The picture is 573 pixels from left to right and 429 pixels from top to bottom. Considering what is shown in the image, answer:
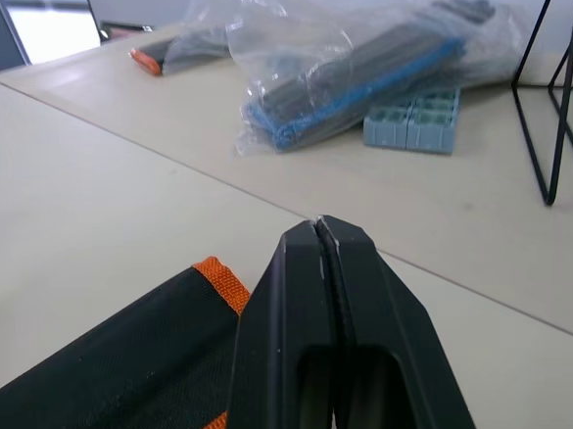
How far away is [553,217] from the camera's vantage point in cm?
22.1

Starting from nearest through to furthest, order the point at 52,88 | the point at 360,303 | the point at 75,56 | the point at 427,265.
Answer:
the point at 360,303, the point at 427,265, the point at 52,88, the point at 75,56

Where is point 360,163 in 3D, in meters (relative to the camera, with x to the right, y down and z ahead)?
(0.055, -0.038, 0.282)

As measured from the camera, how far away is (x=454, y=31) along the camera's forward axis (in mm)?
322

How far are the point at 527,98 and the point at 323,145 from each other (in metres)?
0.207

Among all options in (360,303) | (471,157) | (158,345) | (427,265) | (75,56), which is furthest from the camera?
(75,56)

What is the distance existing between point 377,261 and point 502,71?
360 millimetres

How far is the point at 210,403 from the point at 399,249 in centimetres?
12.0

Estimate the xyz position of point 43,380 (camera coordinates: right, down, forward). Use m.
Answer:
(-0.092, 0.063, 0.143)

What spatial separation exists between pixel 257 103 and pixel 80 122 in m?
0.184

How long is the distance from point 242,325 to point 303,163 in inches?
9.10

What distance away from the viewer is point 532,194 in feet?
0.789

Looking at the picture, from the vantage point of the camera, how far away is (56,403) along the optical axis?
0.136 meters

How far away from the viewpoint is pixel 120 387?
0.467 ft

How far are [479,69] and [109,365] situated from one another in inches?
14.08

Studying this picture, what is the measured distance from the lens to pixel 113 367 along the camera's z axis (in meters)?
0.148

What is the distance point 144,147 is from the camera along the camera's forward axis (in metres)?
0.322

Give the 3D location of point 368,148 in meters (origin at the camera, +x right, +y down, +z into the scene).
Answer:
(0.064, -0.052, 0.299)

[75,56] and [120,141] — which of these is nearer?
[120,141]

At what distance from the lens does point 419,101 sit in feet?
1.022

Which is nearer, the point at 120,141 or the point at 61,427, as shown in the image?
the point at 61,427

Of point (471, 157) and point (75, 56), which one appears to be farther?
point (75, 56)

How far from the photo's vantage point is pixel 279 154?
30.0 centimetres
